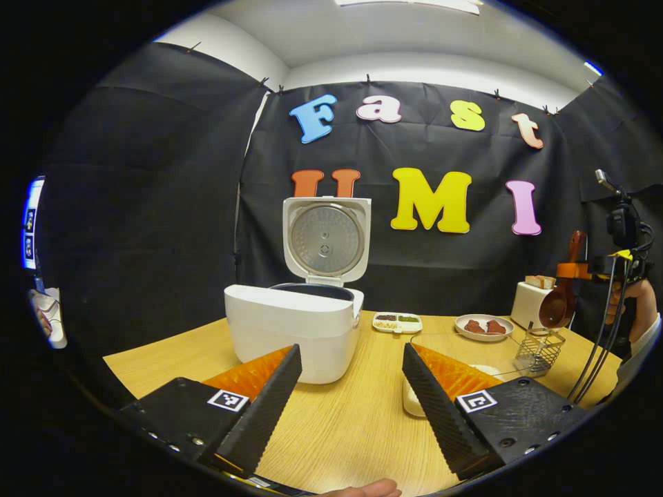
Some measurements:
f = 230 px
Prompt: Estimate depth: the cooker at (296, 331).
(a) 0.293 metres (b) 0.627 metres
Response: (a) 0.293 metres

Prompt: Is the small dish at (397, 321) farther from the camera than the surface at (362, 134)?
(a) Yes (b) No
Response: (b) No

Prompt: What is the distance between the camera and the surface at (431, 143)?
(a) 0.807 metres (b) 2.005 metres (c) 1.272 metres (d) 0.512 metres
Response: (a) 0.807 metres

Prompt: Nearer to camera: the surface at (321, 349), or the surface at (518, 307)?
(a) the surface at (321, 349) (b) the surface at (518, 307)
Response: (a) the surface at (321, 349)

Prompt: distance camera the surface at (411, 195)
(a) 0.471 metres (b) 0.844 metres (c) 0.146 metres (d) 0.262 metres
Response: (b) 0.844 metres

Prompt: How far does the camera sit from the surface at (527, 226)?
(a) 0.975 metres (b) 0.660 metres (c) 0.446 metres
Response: (b) 0.660 metres

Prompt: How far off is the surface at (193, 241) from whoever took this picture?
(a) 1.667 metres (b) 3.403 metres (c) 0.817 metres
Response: (c) 0.817 metres

